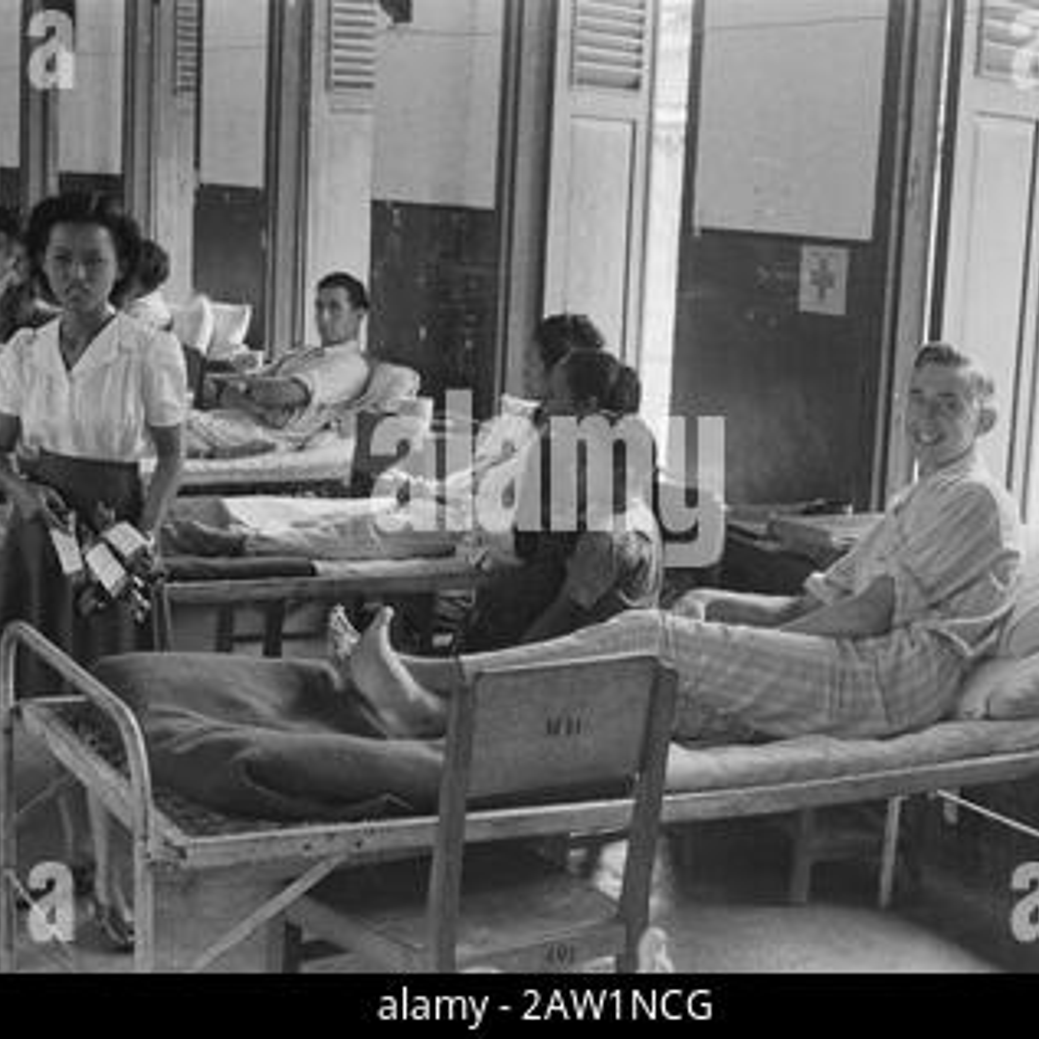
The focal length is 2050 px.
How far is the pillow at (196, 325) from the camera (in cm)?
963.3
